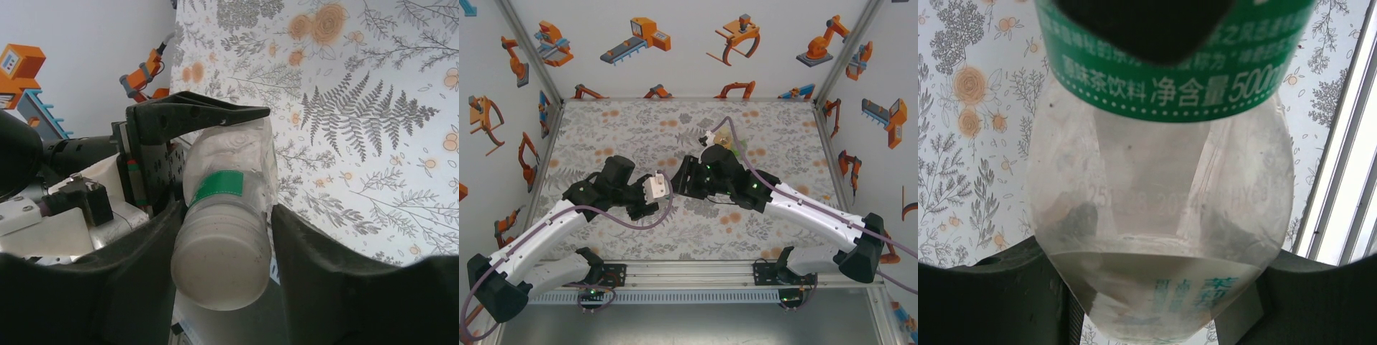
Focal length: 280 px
Prompt: Estimate the real-world distance between the point at 951,88 and the point at 947,168.
Response: 9.4 centimeters or so.

Prompt: So how far away from us is the point at 1336,194 in this picture?
Response: The depth is 26.6 centimeters.

Prompt: From the camera, how far is the point at 1338,121?
Response: Roughly 25.9 centimeters from the viewpoint.

Prompt: please estimate depth for the point at 960,284
Response: Its depth is about 4.4 centimeters.

Prompt: need distance the point at 1336,194 to the point at 960,284
Response: ~30.8 centimeters

Prompt: For this photo, is the point at 1293,176 or the point at 947,168 closer to the camera?
Response: The nearer one is the point at 1293,176.

Prompt: Estimate, in the real 3D scene, the distance from the point at 1338,121 to the point at 1293,176.
Response: I get 6.4 centimeters.

Prompt: Estimate the distance from the camera to the point at 951,88.
Response: About 31.9 centimeters.

